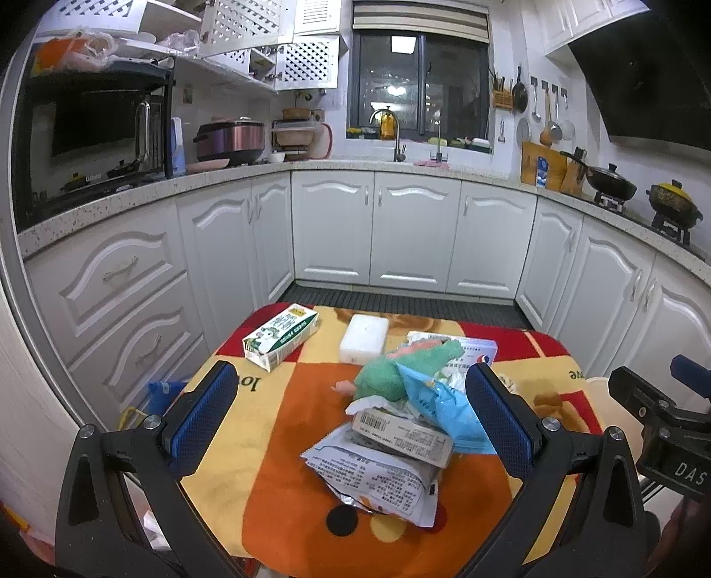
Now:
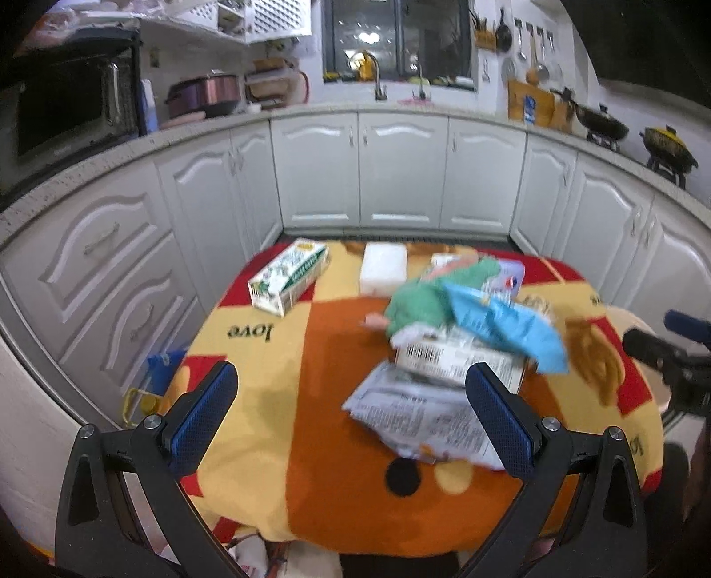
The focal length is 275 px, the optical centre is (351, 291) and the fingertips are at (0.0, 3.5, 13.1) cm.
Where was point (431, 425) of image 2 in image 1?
[370, 482]
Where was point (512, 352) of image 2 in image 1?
[446, 431]
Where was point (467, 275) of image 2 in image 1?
[429, 356]
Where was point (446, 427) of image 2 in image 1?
[383, 485]
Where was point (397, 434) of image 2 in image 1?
[341, 485]
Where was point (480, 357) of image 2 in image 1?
[419, 431]
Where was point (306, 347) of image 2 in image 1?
[284, 401]
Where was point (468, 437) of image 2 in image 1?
[399, 496]
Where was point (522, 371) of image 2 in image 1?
[451, 450]
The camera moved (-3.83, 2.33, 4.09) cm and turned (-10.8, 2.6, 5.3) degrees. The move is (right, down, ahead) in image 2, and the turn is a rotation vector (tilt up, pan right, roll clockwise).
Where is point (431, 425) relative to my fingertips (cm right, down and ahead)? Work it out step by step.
Match in image 1: (370, 482)
Lens distortion: large, but it has little effect on this depth
Corrected for the turn = (370, 482) rotated by (10.8, -2.6, -5.3) degrees = (370, 411)
Shift in x = 370 − 431 = -61 px
Pixels from centre = 370 − 351 = 19 px
Depth = (focal length × move right − pixels from centre × move ahead) ÷ shift = (275 × (-3.83) − 19 × 4.09) ÷ (-61) = (-1053.25 − 77.71) ÷ (-61) = -1130.96 ÷ (-61) = 18.5 cm
Right of the camera ≈ 6.1 cm
Down from the camera ≈ 10.2 cm
Offset = (right, down, depth) − fingertips = (6.1, 10.2, 18.5) − (0.0, 3.5, 13.1) = (6.1, 6.7, 5.4) cm
Between the fingers? no
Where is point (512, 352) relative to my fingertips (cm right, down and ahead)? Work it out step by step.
Match in image 1: (446, 431)
Lens distortion: too large to triangulate
Depth ≈ 16.3 cm
Right of the camera ≈ 11.1 cm
Down from the camera ≈ 4.2 cm
Offset = (right, down, depth) − fingertips = (11.1, 4.2, 16.3) − (0.0, 3.5, 13.1) = (11.1, 0.7, 3.2) cm
Between the fingers? no
